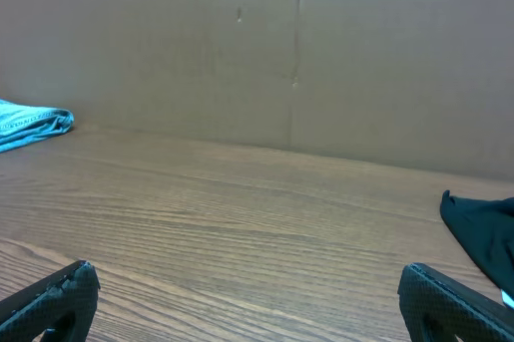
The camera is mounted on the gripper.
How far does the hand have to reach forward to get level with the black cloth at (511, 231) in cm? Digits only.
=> 25.3
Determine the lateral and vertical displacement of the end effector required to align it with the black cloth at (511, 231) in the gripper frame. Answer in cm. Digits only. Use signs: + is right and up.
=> (32.3, -17.1)
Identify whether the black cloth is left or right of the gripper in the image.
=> right
